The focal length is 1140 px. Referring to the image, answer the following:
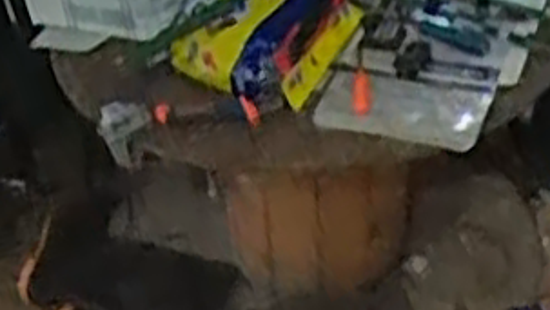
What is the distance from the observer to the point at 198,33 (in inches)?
59.71

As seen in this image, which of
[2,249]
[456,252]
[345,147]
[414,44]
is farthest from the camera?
[456,252]

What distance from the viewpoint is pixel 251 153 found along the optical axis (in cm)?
156.3

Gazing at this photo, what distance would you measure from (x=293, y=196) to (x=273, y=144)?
0.113 metres

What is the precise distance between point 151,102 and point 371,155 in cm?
29.5

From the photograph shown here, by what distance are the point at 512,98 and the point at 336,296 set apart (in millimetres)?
460

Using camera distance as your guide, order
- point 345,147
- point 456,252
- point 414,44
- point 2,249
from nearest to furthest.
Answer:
point 345,147
point 414,44
point 2,249
point 456,252

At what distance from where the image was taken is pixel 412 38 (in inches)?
64.16

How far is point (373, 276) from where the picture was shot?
186.0 centimetres

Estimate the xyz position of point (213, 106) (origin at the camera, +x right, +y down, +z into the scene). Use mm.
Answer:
(-83, -66, 1535)

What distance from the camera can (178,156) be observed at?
154.9 cm

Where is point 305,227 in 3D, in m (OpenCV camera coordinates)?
(0.046, 0.107, 1.680)

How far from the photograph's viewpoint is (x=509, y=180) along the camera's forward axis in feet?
7.081

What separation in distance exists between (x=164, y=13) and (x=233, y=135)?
0.192 m

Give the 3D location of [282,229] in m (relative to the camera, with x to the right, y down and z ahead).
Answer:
(0.010, 0.107, 1.630)

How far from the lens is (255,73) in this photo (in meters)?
1.525

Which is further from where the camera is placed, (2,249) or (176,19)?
(2,249)

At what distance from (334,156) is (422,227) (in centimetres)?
56.8

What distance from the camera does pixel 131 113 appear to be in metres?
1.484

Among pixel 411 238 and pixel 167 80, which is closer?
pixel 167 80

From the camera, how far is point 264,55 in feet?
4.970

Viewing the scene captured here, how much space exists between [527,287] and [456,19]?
466 millimetres

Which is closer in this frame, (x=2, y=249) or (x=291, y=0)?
(x=291, y=0)
